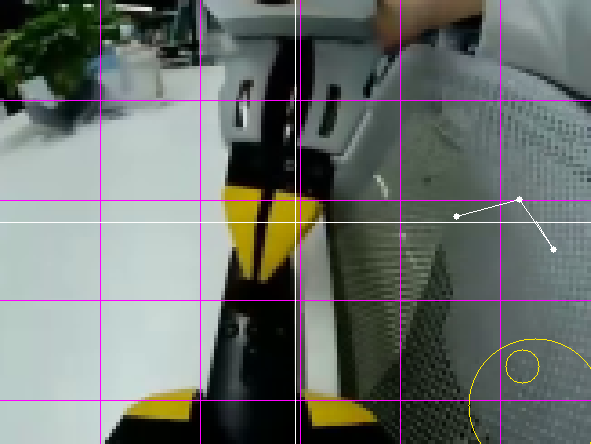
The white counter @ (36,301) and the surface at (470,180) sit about 28.6 centimetres from each other.
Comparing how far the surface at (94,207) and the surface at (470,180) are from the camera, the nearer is the surface at (470,180).
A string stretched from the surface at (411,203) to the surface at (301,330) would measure 11.5 centimetres.
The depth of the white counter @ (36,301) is 14.2 centimetres.
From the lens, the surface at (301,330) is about 15.5 centimetres away.
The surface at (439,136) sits 19.3 centimetres from the camera.
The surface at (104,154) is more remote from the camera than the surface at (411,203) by 14.5 centimetres.
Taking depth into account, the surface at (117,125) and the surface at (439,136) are 51.2 centimetres apart.
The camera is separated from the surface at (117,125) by 46.5 centimetres.
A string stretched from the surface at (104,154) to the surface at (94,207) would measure 15.4 centimetres.
